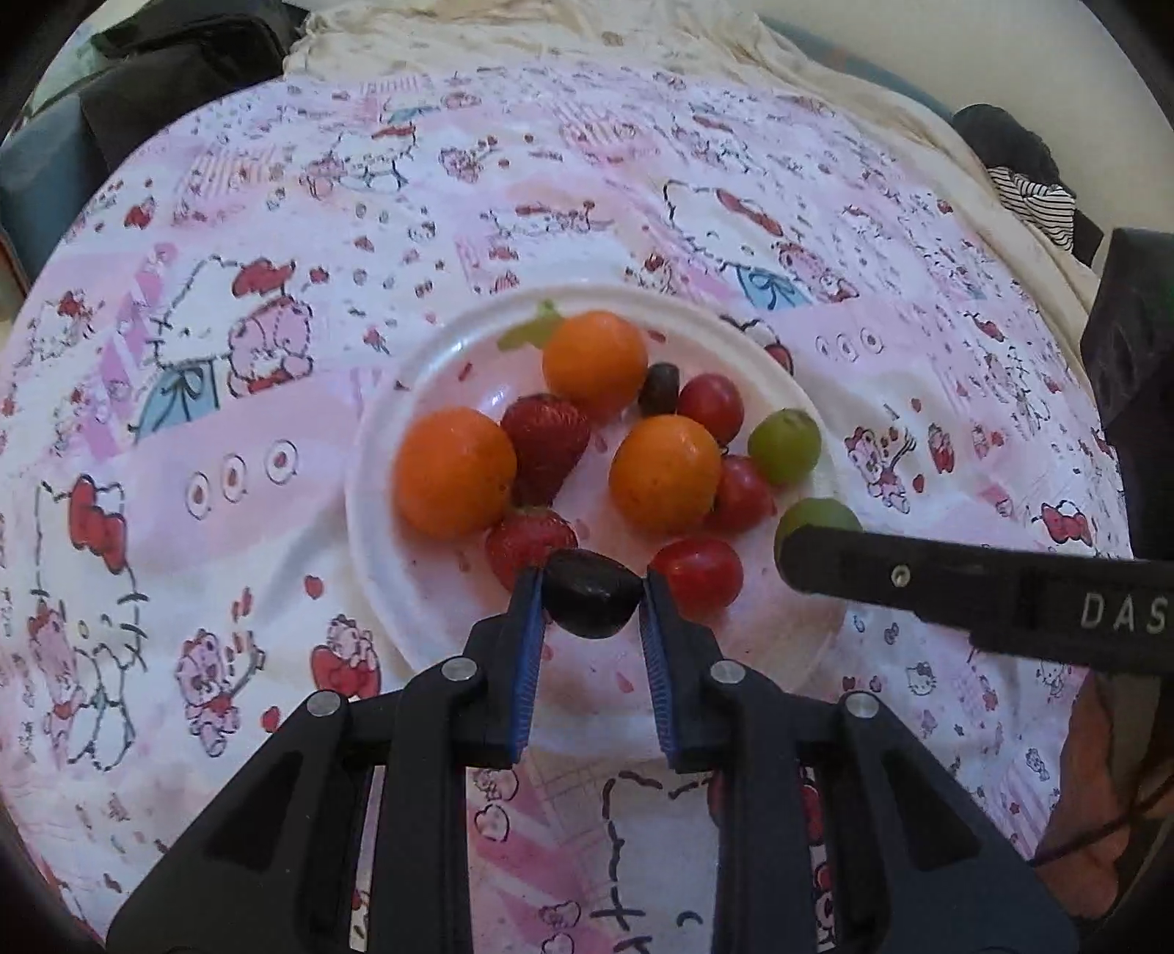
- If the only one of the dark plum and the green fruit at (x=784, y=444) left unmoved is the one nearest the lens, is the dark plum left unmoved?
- yes
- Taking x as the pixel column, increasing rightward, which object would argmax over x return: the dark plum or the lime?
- the lime
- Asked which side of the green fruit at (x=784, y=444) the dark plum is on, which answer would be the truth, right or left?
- left
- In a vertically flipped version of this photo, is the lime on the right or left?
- right
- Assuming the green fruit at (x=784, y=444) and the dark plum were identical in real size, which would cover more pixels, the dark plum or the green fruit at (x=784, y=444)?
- the dark plum
